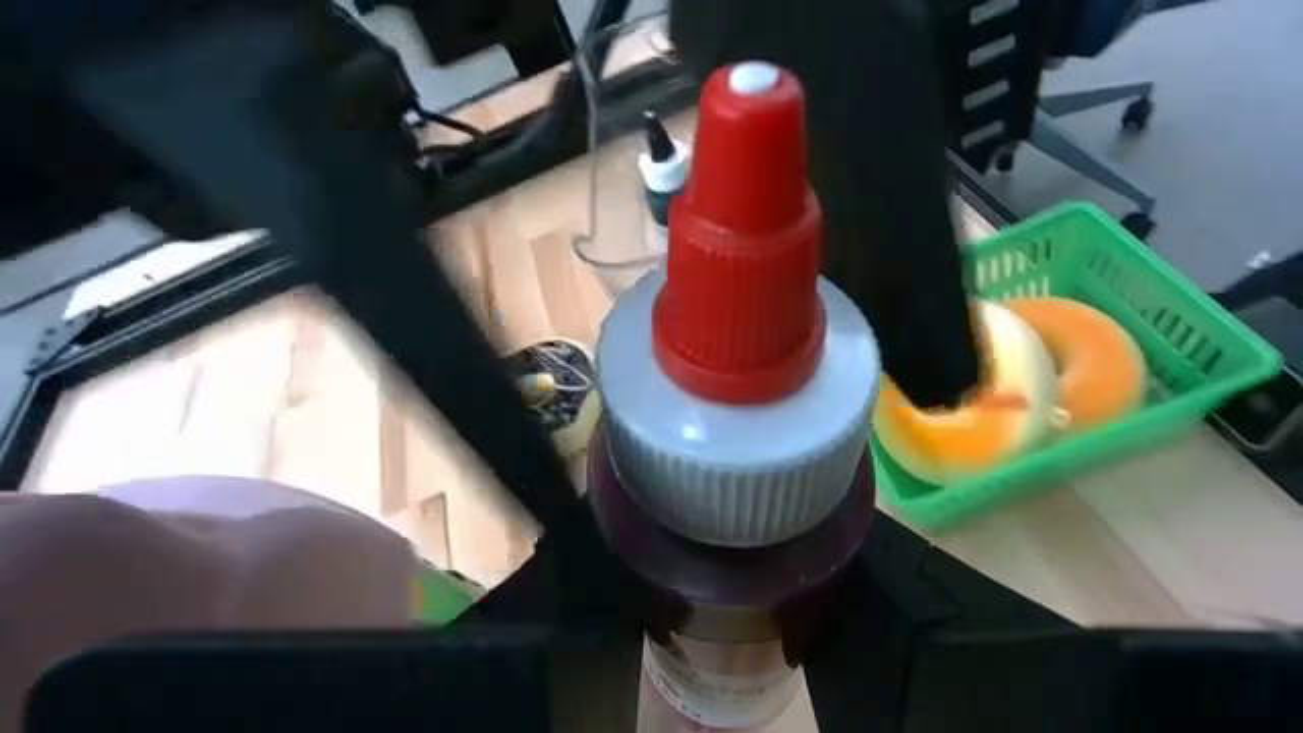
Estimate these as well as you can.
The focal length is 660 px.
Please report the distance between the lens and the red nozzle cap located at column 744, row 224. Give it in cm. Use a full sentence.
Along the camera's viewing axis, the red nozzle cap located at column 744, row 224 is 4.6 cm out.
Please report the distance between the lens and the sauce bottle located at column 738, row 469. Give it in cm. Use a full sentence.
Along the camera's viewing axis, the sauce bottle located at column 738, row 469 is 5.4 cm out.
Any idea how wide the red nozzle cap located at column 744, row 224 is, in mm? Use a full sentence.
The real width of the red nozzle cap located at column 744, row 224 is roughly 11 mm.
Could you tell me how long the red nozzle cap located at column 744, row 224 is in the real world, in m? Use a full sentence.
In the real world, the longest dimension of the red nozzle cap located at column 744, row 224 is about 0.026 m.
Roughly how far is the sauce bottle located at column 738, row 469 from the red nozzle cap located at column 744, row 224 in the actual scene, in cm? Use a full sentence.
The direct distance between the sauce bottle located at column 738, row 469 and the red nozzle cap located at column 744, row 224 works out to 2.0 cm.
